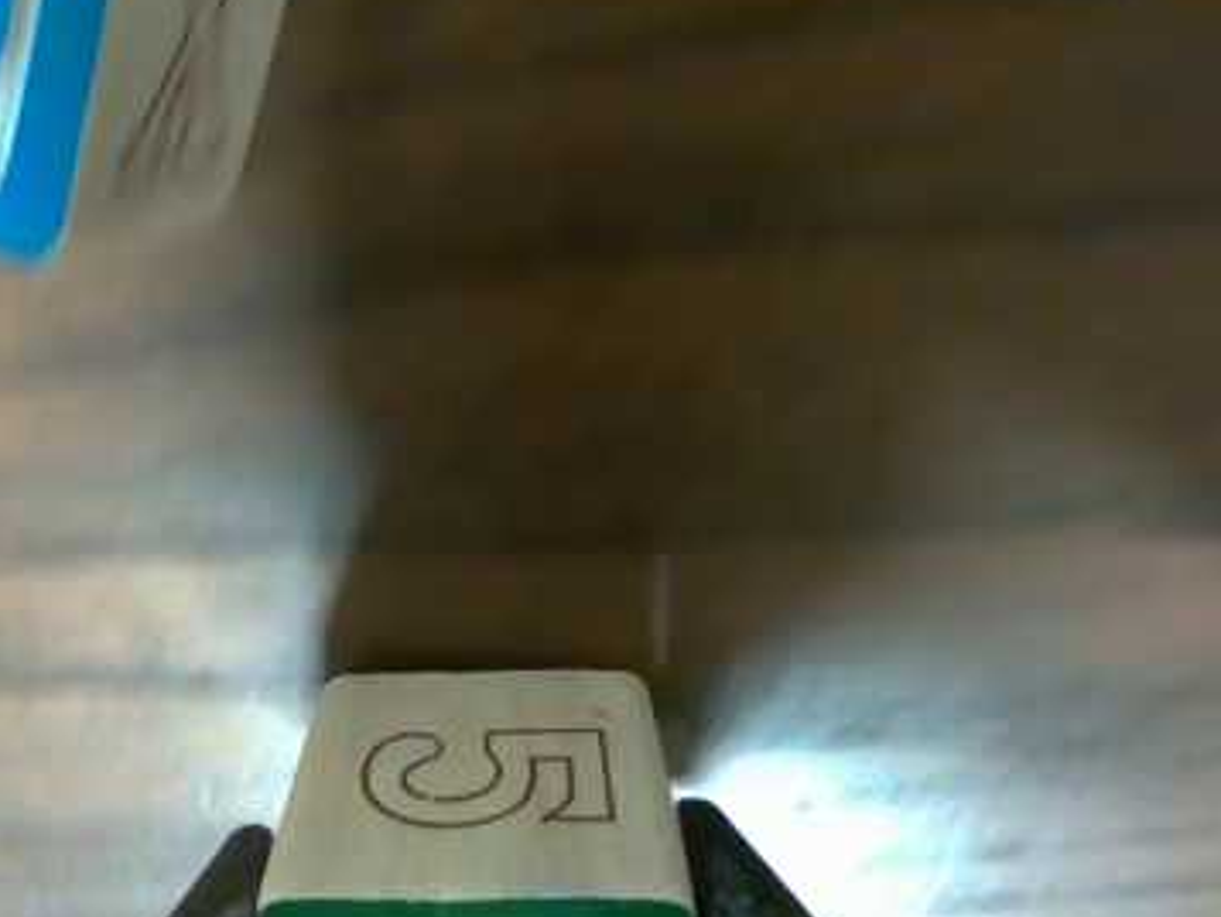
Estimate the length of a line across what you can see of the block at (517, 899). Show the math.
Real span ~ 3.0 cm
Edge pixels: (261, 899), (689, 899)
Span in pixels = 689 - 261 = 428 px
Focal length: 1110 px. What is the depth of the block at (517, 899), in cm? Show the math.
Depth = focal length * real span / span in pixels = 1110 * 3.0 / 428 = 7.8 cm
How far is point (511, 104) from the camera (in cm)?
8.7
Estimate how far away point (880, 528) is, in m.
0.094
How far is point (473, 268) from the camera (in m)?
0.091
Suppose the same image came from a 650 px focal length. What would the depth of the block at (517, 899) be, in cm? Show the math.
Depth = focal length * real span / span in pixels = 650 * 3.0 / 428 = 4.6 cm
